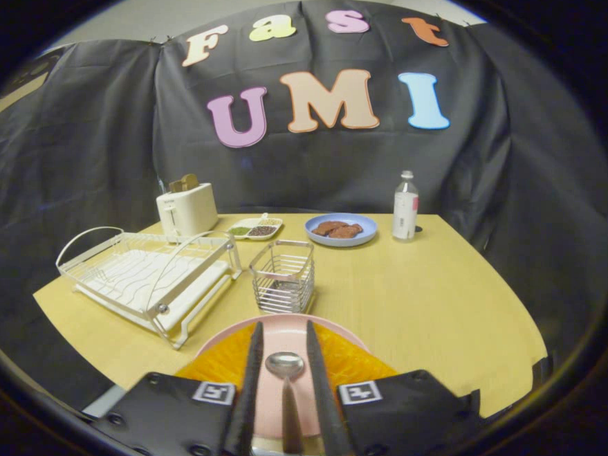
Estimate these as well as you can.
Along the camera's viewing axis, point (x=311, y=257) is 34.4 cm out.
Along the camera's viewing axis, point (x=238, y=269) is 45.5 cm out.
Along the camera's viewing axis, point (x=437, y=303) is 31.6 cm out.
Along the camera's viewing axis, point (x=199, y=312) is 33.0 cm out.
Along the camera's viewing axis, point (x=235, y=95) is 79.9 cm out.
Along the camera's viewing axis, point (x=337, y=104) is 73.3 cm out.
